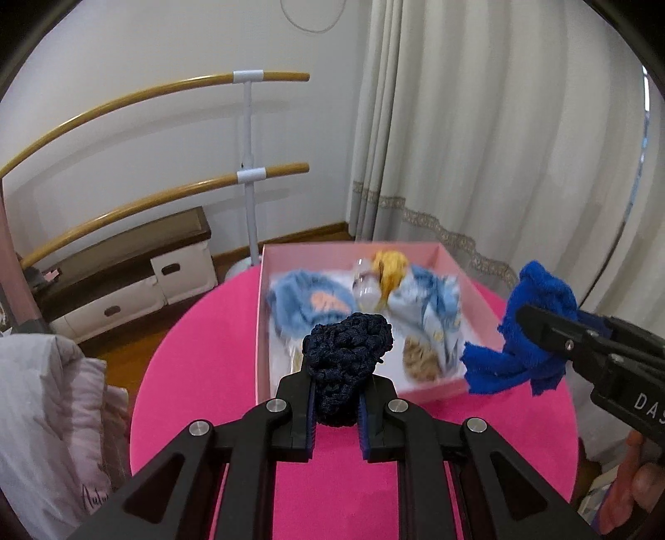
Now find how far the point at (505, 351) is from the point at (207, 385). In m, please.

0.277 meters

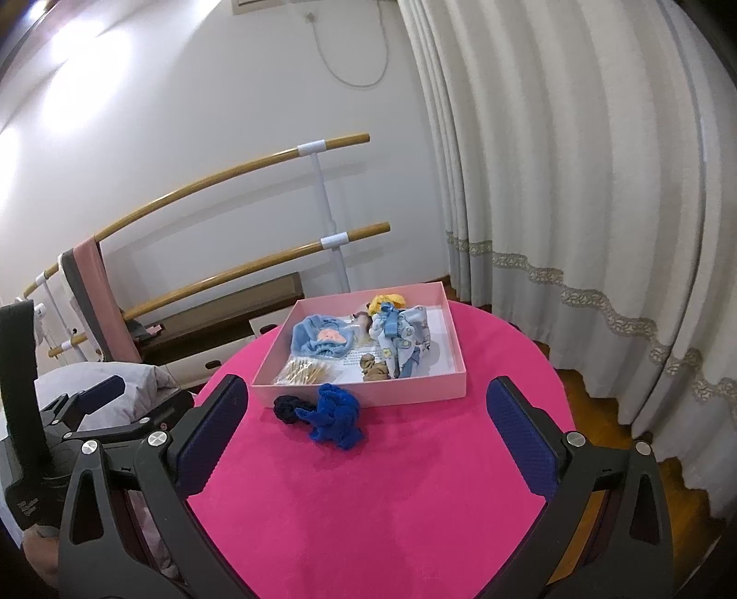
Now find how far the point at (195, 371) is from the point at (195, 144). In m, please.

1.235 meters

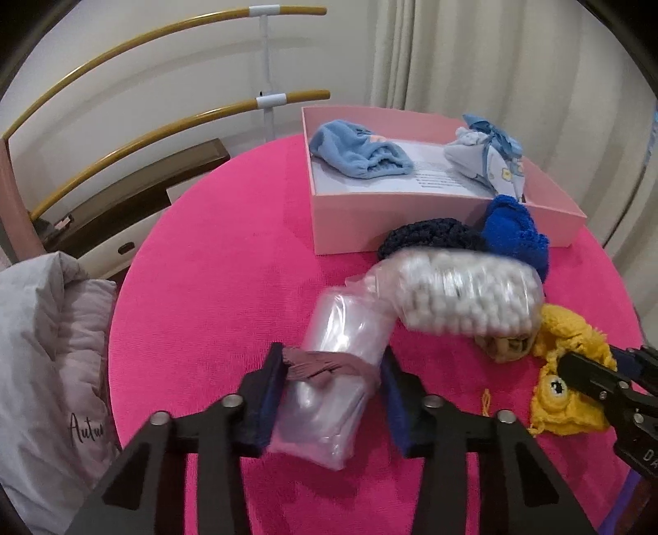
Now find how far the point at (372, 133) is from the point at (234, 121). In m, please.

1.214 meters

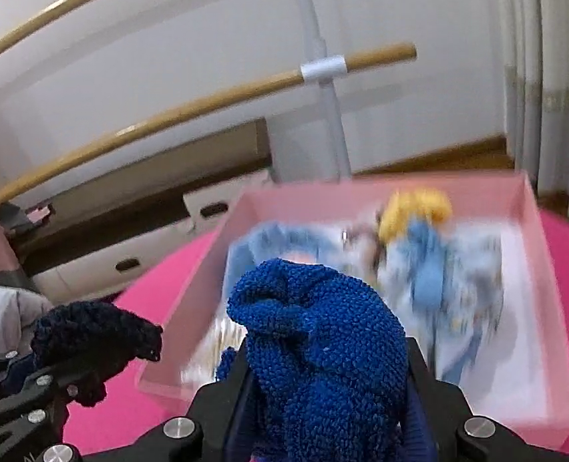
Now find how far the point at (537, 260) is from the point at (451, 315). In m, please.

0.107 meters

